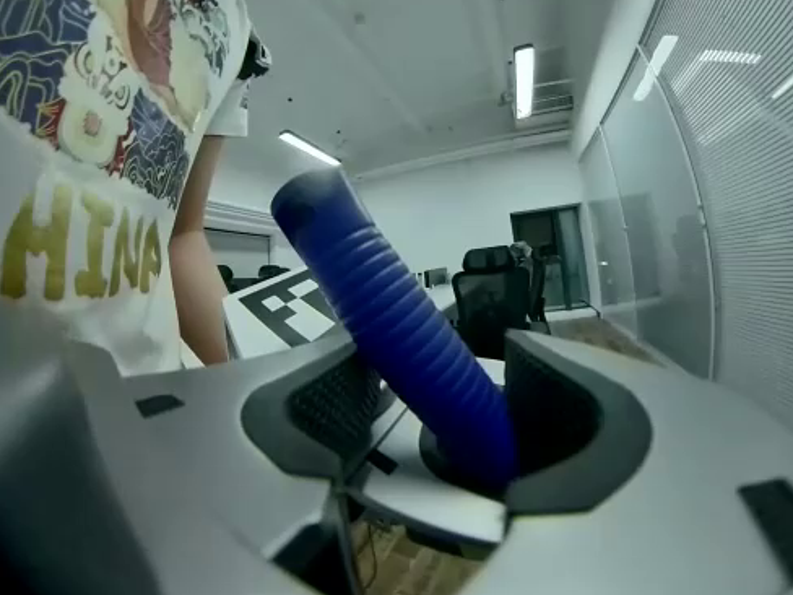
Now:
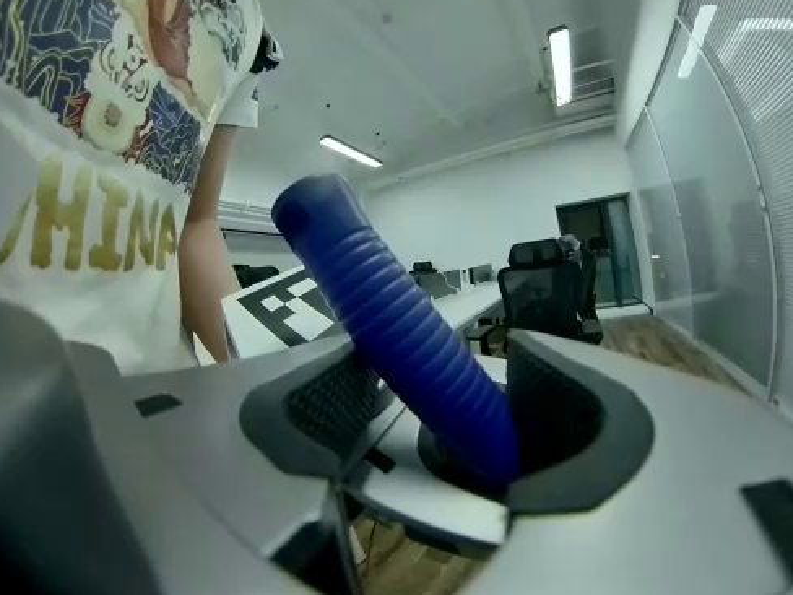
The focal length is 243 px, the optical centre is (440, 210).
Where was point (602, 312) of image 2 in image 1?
[551, 315]
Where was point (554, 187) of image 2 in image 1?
[509, 195]
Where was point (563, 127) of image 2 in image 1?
[521, 139]
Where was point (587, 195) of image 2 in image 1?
[540, 205]
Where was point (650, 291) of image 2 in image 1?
[597, 296]
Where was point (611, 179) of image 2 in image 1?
[564, 190]
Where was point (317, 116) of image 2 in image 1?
[279, 110]
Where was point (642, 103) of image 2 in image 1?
[597, 121]
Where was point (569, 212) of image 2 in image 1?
[522, 219]
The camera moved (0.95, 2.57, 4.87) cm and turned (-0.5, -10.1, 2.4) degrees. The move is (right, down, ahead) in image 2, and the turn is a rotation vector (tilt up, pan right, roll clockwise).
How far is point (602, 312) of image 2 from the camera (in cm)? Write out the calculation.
Match in image 1: (551, 315)
Lens distortion: too large to triangulate
Depth by eye ≈ 334.0 cm
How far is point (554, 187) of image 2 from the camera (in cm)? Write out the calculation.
Match in image 1: (509, 195)
Lens distortion: small
Corrected for the turn = (509, 195) rotated by (0.5, 10.1, -2.4) degrees = (558, 188)
Shift in x = 558 - 554 = 4 px, too small to triangulate
Depth by eye ≈ 384.4 cm
